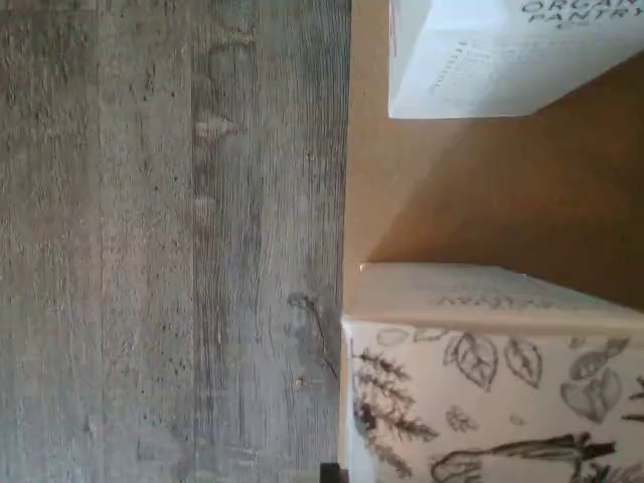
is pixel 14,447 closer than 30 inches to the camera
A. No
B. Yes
B.
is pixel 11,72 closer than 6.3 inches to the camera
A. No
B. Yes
A.
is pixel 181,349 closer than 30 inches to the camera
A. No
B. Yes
B.
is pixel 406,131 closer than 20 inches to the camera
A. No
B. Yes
B.
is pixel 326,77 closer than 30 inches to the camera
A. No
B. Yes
B.
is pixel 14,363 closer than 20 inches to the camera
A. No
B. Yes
B.
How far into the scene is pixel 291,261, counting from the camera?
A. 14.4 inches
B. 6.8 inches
A.
